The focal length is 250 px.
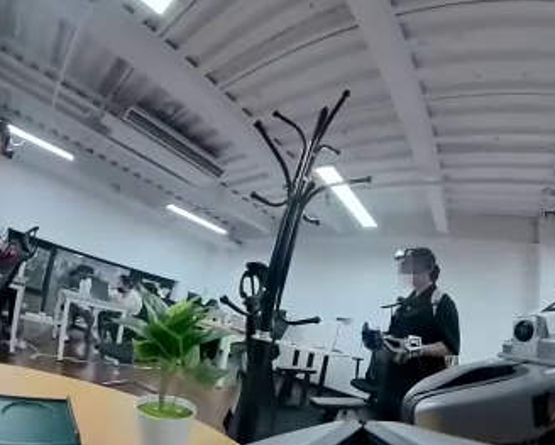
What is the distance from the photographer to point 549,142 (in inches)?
60.35

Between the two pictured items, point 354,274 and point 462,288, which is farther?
point 354,274

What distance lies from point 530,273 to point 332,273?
293.5 cm

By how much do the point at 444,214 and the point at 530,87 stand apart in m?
1.77

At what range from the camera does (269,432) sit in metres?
0.80

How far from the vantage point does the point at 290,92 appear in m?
2.49

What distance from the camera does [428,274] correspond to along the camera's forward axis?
4.117 ft

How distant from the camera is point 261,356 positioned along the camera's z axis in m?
0.64

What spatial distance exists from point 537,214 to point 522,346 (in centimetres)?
386.1

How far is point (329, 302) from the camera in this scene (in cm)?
378.9

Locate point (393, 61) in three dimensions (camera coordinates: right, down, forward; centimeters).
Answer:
(69.7, -114.3, 157.5)

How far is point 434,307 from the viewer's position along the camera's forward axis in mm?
1103

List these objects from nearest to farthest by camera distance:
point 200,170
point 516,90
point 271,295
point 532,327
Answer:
point 532,327
point 271,295
point 516,90
point 200,170

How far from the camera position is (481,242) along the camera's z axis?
276.3cm

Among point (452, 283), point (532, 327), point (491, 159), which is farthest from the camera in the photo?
point (452, 283)

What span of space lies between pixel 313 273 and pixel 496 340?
297.4 centimetres

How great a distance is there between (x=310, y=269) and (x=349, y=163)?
192.4 centimetres

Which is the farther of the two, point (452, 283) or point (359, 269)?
point (359, 269)

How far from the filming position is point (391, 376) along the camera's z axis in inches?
43.92

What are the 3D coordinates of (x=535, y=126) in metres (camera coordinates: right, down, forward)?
(2.066, -1.021, 1.510)

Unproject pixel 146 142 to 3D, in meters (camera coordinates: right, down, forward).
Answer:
(-1.630, -1.016, 3.266)

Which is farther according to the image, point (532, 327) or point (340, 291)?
point (340, 291)

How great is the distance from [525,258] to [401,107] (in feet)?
8.57
